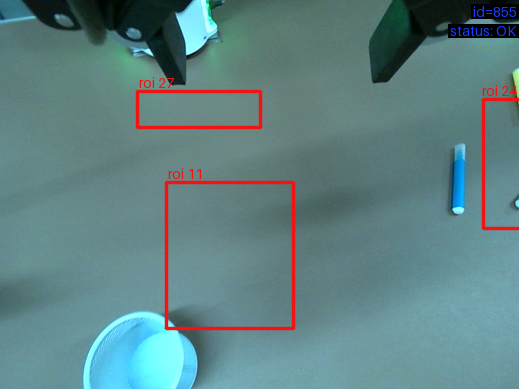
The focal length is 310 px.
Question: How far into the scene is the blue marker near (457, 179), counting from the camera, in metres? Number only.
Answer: 0.484

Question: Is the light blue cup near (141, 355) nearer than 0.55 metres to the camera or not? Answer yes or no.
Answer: Yes

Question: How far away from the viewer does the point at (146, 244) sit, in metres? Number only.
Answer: 0.443

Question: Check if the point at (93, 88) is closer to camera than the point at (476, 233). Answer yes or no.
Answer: No

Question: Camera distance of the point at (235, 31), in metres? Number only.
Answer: 0.689

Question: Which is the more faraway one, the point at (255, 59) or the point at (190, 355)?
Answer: point at (255, 59)

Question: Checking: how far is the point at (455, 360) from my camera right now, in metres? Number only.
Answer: 0.371

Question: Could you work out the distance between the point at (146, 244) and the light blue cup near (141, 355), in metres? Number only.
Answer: 0.143

